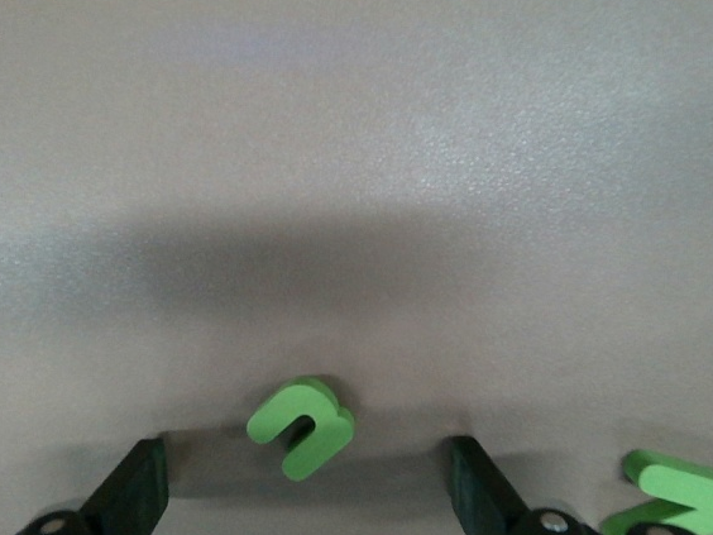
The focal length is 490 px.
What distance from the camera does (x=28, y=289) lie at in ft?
0.462

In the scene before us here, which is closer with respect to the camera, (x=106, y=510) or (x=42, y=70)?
(x=106, y=510)

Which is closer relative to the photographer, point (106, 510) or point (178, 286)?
point (106, 510)

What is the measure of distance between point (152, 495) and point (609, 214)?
147 mm

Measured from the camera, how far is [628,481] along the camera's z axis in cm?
13.9

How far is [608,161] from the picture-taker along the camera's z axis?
0.421 ft

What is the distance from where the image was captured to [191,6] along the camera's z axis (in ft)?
0.424

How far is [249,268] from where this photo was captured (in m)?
0.137

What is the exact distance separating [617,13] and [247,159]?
0.336ft

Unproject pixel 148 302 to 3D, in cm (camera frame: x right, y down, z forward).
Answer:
(-6.0, 1.0, 13.9)

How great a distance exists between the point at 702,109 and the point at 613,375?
7.2 cm

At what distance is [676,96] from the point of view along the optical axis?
126mm

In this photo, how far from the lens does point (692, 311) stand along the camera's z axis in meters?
0.132

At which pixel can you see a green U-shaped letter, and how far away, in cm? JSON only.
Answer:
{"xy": [326, 428], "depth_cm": 13.4}

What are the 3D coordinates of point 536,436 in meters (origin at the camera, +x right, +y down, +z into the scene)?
(0.051, 0.048, 0.138)

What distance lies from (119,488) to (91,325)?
0.158 feet

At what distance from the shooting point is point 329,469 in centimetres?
14.3
